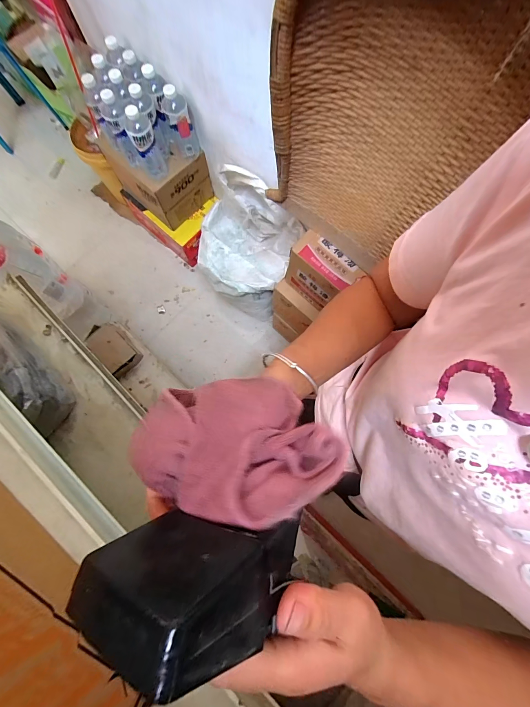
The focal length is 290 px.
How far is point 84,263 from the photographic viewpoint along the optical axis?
1536 mm

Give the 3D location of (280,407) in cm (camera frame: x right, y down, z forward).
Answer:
(1.3, 4.4, 23.6)

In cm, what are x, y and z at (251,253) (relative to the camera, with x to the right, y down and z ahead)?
(-6.1, -45.6, 131.8)

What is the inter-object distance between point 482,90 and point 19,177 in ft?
7.085

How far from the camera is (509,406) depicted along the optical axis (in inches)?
6.98

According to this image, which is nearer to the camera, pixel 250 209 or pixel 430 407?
pixel 430 407

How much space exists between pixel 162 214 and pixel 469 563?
1.447 m

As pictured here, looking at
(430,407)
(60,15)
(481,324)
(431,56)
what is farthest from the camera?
(60,15)

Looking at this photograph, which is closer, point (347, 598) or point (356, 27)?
point (347, 598)

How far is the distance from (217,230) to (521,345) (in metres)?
1.369

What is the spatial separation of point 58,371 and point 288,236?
86.1 centimetres

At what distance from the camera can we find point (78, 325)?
1.251 meters

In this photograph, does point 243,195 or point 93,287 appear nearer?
point 243,195

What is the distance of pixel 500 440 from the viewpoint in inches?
7.40

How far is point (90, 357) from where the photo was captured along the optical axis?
2.496 ft

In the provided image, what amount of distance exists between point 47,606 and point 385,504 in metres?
0.347

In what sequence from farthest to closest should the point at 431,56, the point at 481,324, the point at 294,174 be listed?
1. the point at 294,174
2. the point at 431,56
3. the point at 481,324

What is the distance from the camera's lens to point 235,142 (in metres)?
1.076

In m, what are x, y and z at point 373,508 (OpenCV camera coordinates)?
(0.127, 0.181, 0.337)

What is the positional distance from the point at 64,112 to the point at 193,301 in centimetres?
105.6

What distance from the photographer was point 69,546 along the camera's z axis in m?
0.329

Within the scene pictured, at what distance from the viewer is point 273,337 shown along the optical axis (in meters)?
1.466

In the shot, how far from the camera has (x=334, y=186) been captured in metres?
0.693
